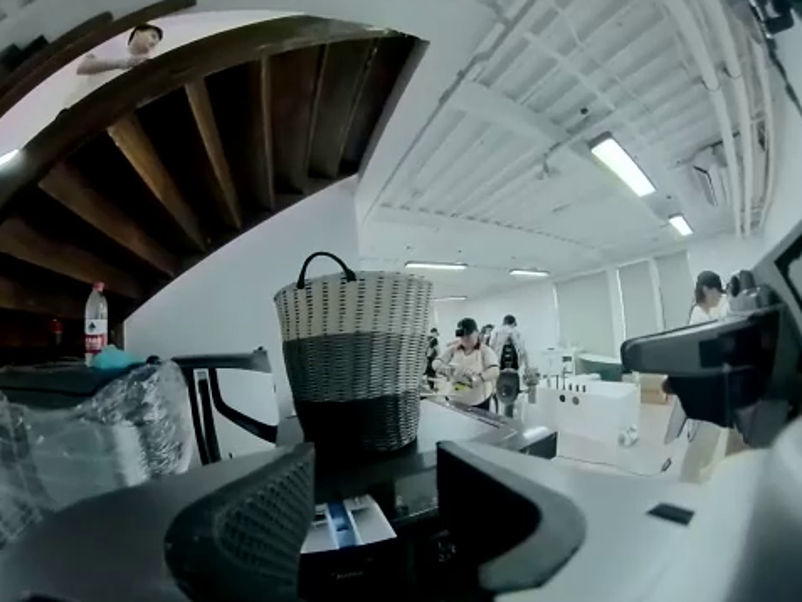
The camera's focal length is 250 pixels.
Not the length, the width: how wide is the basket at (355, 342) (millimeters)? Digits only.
357
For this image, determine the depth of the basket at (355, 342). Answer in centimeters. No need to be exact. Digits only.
55
